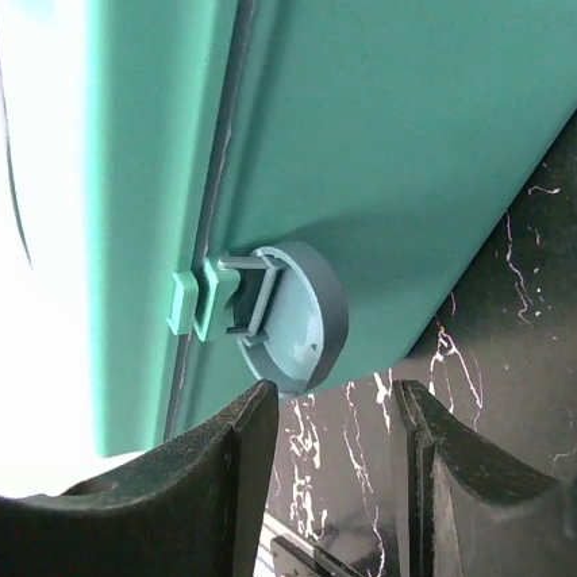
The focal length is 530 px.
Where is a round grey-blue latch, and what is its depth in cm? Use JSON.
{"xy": [293, 350], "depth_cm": 15.0}
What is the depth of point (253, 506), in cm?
11.3
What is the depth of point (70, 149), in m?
0.106
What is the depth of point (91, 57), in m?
0.092
